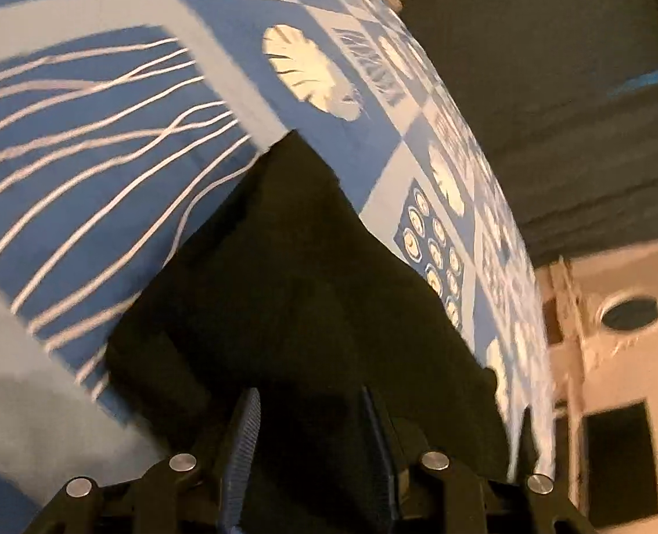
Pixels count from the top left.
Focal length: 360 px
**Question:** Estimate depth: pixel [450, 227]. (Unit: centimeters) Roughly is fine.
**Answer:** 48

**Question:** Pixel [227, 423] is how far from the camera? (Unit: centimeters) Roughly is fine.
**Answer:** 9

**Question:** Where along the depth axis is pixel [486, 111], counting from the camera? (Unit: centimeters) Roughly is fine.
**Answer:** 246

